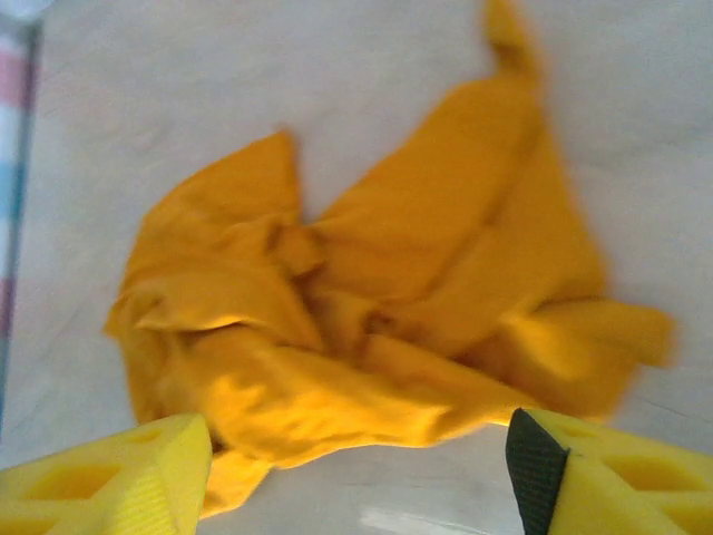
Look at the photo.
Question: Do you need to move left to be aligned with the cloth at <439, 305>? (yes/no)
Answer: No.

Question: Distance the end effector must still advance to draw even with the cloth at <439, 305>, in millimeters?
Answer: 168 mm.

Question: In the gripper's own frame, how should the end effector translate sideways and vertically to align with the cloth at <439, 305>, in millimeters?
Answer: Right 53 mm, down 69 mm.

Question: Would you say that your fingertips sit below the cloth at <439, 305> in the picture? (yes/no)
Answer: Yes.

